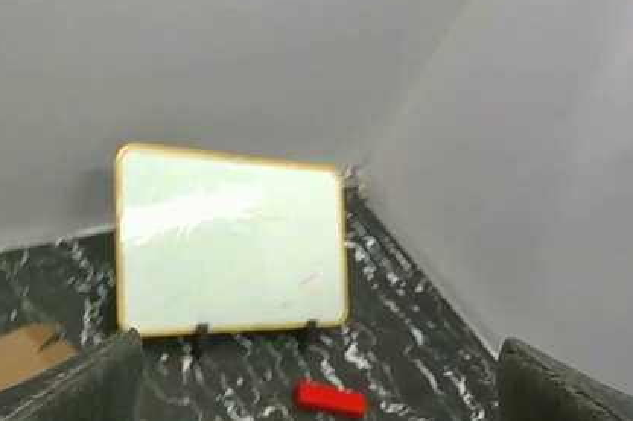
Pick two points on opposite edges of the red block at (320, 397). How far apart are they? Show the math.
Actual size ~ 9.1 cm
Endpoints: (295, 393), (366, 405)
Size in the image = sqrt((366 - 295)**2 + (405 - 393)**2) = 72 px
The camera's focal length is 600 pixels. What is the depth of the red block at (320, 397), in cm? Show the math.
Depth = focal length * actual size / size in the image = 600 * 9.1 / 72 = 75.8 cm
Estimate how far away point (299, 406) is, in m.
0.706
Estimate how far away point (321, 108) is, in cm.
89.7
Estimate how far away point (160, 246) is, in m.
0.667
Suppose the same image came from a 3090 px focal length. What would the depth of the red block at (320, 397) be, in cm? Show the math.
Depth = focal length * actual size / size in the image = 3090 * 9.1 / 72 = 390.5 cm
